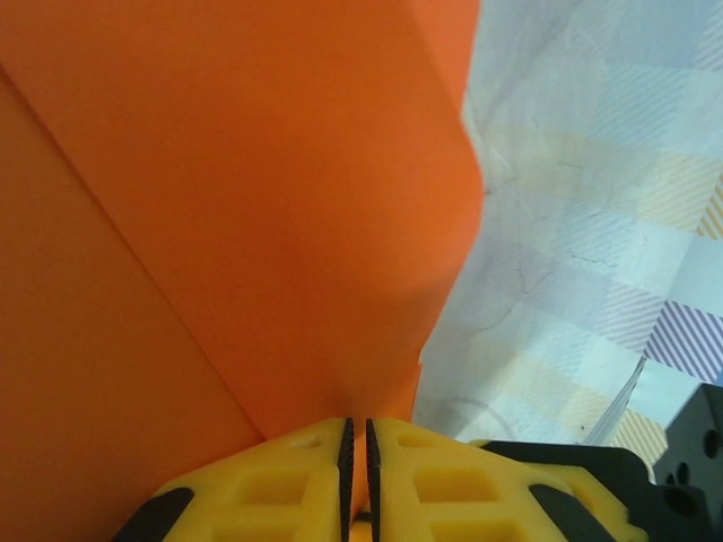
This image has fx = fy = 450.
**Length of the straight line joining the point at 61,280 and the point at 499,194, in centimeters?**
9.5 centimeters

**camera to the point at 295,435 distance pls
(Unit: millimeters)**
Maybe 78 millimeters.

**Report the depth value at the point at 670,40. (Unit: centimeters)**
About 16.6 centimeters.

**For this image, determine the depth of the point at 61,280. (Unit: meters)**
It's roughly 0.046 meters from the lens.

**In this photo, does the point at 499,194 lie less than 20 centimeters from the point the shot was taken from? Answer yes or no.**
Yes.

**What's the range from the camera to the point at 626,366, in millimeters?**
It's 459 millimeters away.

